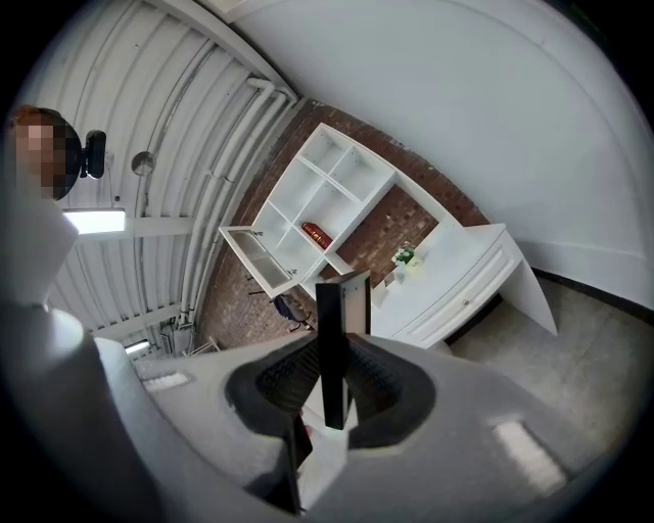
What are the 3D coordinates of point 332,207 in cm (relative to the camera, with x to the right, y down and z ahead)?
(2.6, -42.3, 123.8)

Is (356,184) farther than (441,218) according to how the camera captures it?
Yes

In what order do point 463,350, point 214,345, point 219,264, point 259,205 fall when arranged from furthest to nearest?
point 214,345, point 219,264, point 259,205, point 463,350

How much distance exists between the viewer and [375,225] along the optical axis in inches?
47.07

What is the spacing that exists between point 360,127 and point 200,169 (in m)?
1.767

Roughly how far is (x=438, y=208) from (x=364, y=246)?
624mm

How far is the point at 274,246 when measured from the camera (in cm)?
125.8

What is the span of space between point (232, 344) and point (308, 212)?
268.1cm

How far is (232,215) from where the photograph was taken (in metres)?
1.770

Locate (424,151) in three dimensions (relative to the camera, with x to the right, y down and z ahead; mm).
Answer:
(696, -788, 895)

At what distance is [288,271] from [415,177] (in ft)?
4.004

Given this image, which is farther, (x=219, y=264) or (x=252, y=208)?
(x=219, y=264)

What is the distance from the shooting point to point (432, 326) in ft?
1.737

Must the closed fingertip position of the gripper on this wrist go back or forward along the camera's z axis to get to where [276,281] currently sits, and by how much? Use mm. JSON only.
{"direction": "forward", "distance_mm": 891}

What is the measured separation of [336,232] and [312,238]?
0.229 metres

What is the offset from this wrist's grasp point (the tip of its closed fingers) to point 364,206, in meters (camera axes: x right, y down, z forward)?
(0.221, -0.375, 0.805)

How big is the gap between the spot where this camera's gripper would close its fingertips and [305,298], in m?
1.484

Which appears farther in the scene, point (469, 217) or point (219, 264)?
point (219, 264)

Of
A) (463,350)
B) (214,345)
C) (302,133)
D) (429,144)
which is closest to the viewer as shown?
(429,144)

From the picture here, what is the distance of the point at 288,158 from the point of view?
1409 millimetres

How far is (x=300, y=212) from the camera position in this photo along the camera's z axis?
3.517ft

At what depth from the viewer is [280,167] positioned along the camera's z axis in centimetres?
145.4

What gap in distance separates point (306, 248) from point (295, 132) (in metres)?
1.247

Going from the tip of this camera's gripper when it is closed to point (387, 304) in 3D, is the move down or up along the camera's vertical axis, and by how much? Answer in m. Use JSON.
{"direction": "down", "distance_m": 0.230}

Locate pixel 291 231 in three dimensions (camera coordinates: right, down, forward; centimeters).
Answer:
(-29.1, -21.5, 116.5)

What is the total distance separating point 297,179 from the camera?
121.8cm

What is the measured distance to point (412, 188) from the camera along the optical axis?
858 mm
